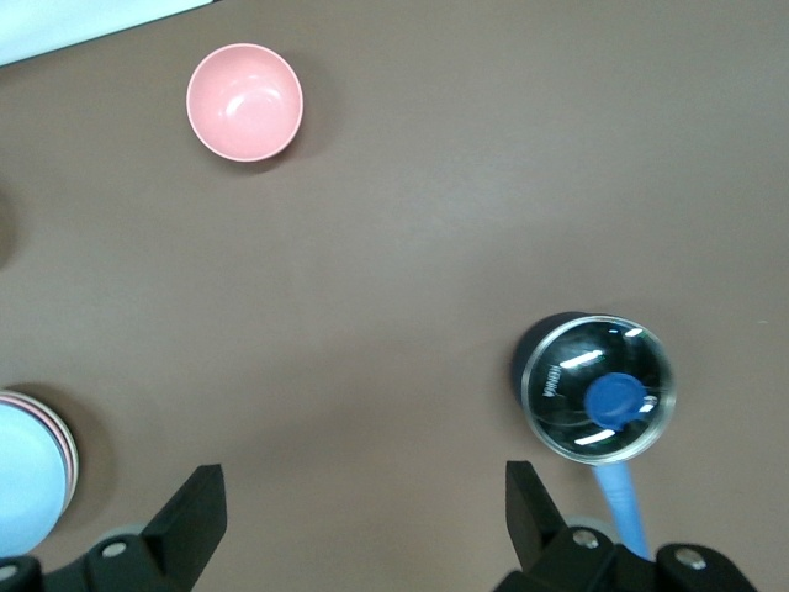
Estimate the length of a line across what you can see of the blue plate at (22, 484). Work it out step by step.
Physical size ≈ 16.2 cm
Opposite edges: (33, 417), (33, 546)
Size in the image = 546 - 417 = 129 px
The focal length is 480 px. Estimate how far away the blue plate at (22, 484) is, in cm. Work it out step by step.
Distance = focal length * physical size / size in the image = 480 * 16.2 / 129 = 60.3 cm
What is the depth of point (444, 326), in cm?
62.1
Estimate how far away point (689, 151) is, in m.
0.603
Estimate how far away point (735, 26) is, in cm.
59.2
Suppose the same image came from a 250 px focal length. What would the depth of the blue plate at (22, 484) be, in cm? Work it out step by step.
Distance = focal length * physical size / size in the image = 250 * 16.2 / 129 = 31.4 cm
